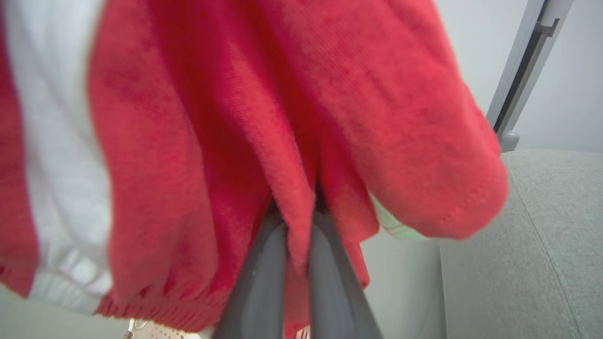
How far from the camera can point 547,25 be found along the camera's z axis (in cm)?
42.7

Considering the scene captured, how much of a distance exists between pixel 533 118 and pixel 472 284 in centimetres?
50.1

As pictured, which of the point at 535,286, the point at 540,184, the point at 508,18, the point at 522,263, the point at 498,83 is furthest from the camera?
the point at 498,83

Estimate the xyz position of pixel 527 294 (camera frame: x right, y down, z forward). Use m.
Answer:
(0.229, 0.128, 0.215)

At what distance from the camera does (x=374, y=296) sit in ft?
1.686

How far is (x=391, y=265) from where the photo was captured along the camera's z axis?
56.8 centimetres

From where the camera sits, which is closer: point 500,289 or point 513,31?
point 500,289

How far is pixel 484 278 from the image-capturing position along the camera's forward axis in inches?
10.97

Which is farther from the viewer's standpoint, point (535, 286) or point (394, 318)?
point (394, 318)

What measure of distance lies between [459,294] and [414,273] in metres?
0.235

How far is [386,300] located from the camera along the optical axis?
50.5cm

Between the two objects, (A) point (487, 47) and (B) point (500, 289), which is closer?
(B) point (500, 289)

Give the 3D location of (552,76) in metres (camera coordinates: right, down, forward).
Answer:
(0.562, -0.202, 0.472)

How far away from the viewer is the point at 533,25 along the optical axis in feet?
1.426

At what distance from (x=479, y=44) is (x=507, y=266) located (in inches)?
18.61

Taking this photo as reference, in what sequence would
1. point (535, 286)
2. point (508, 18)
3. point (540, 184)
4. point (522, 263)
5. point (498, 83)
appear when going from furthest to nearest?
point (498, 83) → point (508, 18) → point (540, 184) → point (522, 263) → point (535, 286)

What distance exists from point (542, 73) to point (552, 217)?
0.430 metres

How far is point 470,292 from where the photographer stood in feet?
0.978

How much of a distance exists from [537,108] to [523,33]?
19.0 cm

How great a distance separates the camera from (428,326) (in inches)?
18.02

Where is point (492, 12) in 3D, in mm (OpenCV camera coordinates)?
(394, -316, 441)

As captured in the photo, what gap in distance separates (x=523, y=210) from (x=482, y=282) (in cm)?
10.5

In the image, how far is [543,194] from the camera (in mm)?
274
